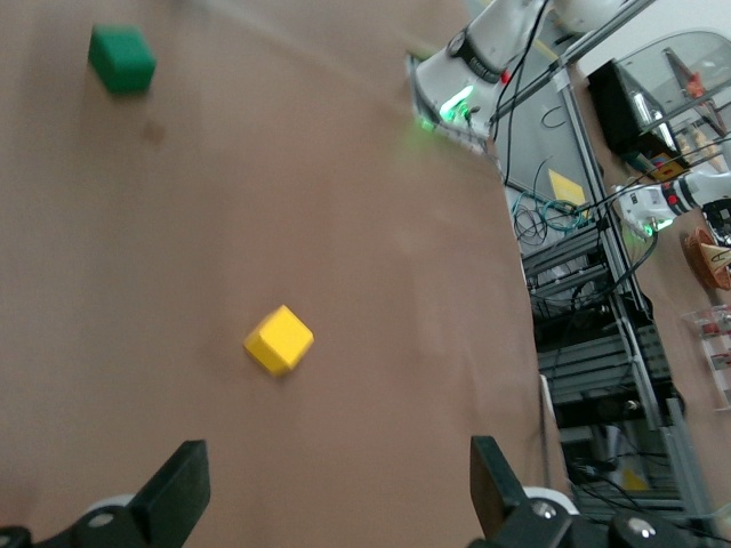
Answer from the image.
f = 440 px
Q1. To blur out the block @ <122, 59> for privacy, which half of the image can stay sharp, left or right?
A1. right

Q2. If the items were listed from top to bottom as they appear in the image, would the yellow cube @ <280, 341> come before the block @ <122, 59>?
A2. no

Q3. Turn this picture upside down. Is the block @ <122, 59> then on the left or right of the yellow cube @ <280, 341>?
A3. right

